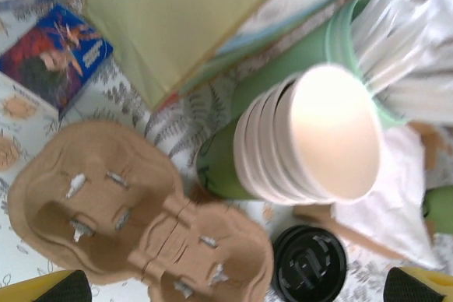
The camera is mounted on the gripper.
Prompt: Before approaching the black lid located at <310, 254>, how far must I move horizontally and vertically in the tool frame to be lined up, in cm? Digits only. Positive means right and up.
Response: (+8.6, -15.9)

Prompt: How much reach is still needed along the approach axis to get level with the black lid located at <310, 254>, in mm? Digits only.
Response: 194

